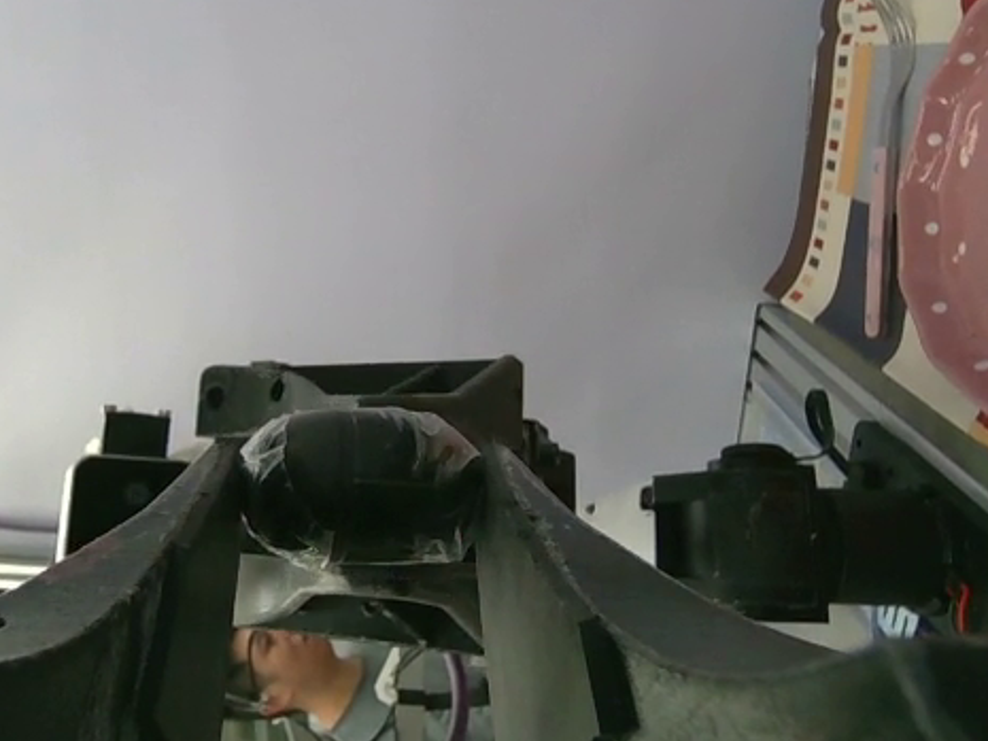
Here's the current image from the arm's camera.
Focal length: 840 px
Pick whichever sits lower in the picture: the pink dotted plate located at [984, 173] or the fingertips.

In the picture, the fingertips appear lower than the pink dotted plate located at [984, 173].

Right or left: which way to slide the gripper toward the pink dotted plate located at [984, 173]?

Should be right.

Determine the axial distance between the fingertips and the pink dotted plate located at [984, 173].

Roughly 24.1 centimetres.

